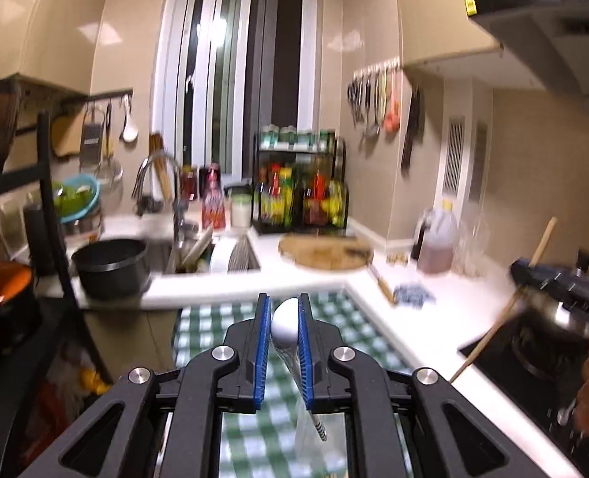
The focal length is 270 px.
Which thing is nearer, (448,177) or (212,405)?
(212,405)

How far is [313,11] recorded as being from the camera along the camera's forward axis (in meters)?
1.027

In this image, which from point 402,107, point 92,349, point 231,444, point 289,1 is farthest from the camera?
point 289,1

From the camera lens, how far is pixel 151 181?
1.087m

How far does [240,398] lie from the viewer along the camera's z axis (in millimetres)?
65

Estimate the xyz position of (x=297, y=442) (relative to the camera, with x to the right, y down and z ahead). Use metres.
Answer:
(0.007, 0.283, 0.299)

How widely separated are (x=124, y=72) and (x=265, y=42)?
26.78 inches

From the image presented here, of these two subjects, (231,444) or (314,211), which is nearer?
(231,444)

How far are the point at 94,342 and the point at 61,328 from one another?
0.183 meters

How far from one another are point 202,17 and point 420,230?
136.6 centimetres

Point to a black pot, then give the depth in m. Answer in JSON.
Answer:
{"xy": [112, 268], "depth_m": 0.526}

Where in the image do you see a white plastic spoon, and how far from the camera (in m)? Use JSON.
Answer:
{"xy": [285, 325], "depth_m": 0.115}

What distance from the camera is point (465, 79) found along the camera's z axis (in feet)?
2.293

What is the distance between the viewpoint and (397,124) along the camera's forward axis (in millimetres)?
808

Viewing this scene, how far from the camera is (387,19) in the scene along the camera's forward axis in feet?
2.345

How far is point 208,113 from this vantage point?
1129mm

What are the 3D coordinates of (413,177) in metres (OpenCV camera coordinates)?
(0.427, -0.218, 0.888)

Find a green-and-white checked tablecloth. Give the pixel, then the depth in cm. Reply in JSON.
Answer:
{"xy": [240, 444], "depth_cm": 34.3}

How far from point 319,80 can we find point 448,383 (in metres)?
1.344

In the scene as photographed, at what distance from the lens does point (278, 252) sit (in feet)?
3.194
